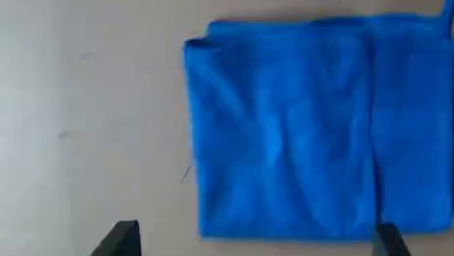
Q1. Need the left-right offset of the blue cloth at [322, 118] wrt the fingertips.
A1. Right by 3.3 centimetres.

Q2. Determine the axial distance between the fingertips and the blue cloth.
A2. 12.1 centimetres.

